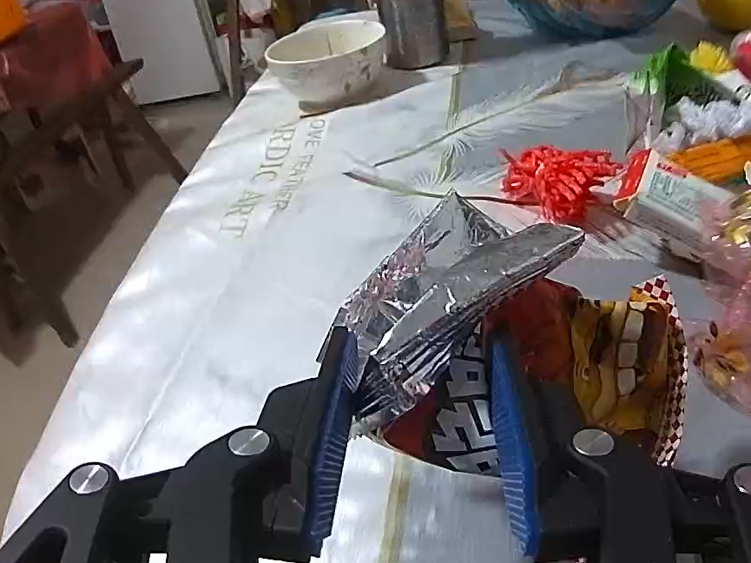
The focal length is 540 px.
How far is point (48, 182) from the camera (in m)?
1.83
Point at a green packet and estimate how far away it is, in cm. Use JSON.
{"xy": [666, 81], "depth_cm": 31.4}
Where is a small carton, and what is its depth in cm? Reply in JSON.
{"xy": [670, 198], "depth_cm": 24.9}
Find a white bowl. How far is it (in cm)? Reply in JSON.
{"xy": [327, 59], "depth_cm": 44.1}
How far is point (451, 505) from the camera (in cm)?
18.6
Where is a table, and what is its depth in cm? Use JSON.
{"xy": [266, 259], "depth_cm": 32.3}
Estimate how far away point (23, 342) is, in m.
1.23
